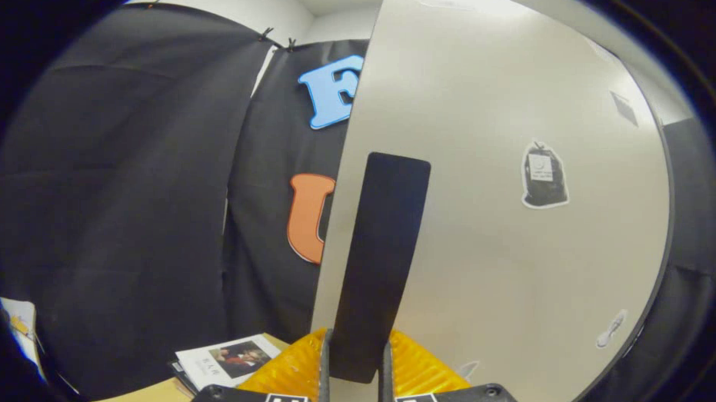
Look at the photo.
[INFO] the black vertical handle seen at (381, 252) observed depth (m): 0.12
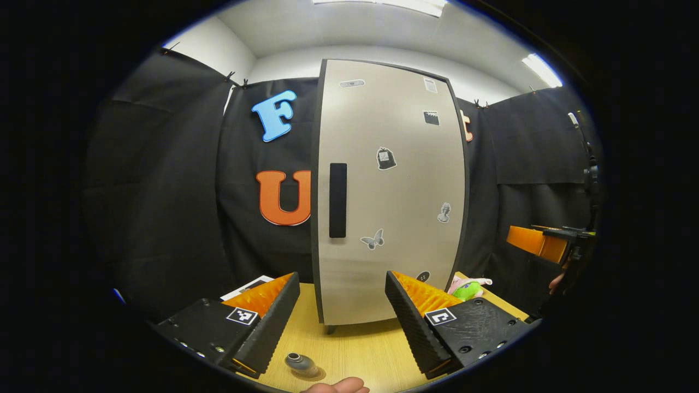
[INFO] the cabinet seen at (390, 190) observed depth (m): 0.34
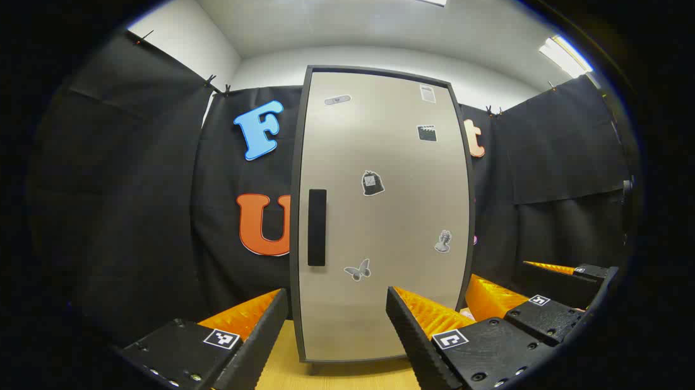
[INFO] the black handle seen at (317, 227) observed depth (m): 0.34
